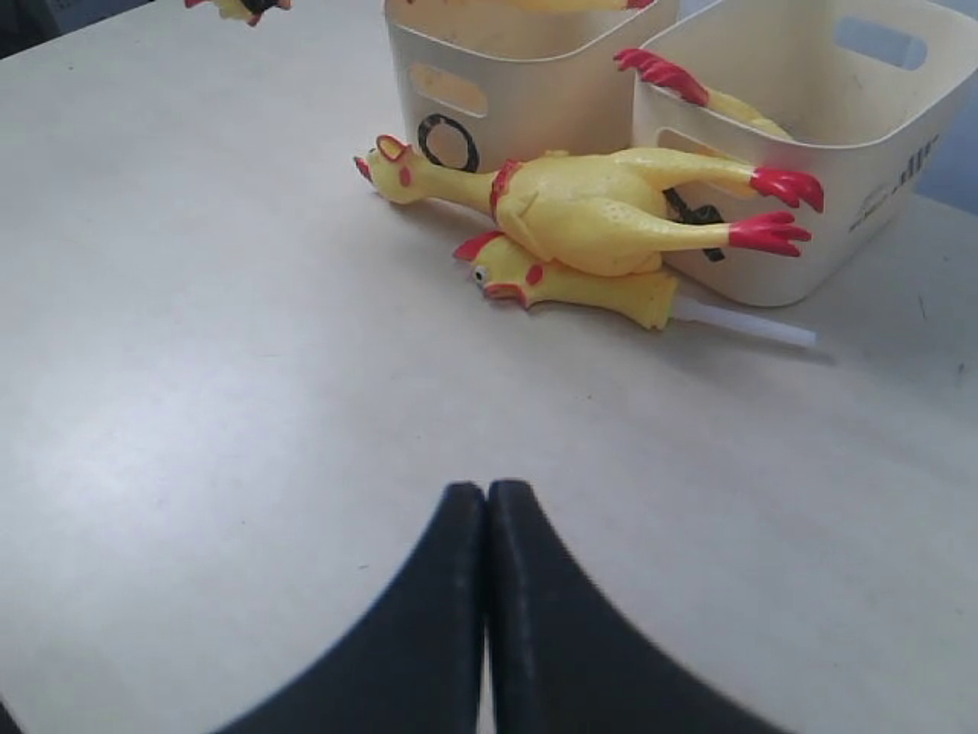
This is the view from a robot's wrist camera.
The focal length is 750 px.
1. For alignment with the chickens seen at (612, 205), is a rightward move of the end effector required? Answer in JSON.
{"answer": true}
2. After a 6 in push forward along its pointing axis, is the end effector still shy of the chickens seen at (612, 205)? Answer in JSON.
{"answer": true}
